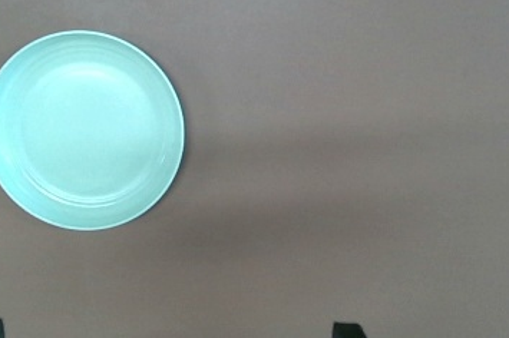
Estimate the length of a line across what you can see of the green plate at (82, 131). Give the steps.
Actual size ≈ 19.9 cm
Opposite edges: (83, 30), (83, 229)
Size in the image = 229 − 30 = 199 px
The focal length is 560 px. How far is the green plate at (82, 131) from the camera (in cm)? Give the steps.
Distance = focal length × actual size / size in the image = 560 × 19.9 / 199 = 56.0 cm
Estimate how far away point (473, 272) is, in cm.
58.2
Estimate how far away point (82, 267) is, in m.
0.592
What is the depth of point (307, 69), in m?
0.554
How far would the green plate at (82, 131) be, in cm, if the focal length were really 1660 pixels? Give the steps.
Distance = focal length × actual size / size in the image = 1660 × 19.9 / 199 = 166.0 cm
